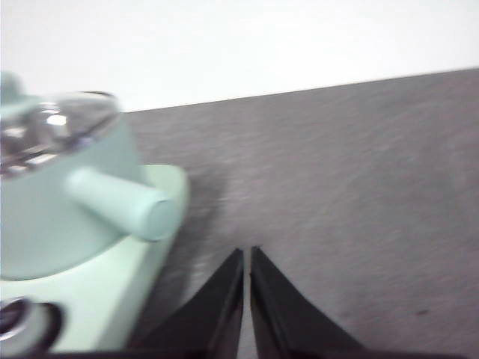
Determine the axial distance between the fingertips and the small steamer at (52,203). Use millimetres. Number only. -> 104
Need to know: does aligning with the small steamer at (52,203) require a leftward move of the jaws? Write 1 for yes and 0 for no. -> 1
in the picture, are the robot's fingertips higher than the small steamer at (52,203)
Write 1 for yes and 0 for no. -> 0
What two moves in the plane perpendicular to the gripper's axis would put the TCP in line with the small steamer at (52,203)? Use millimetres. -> 131 to the left, 26 down
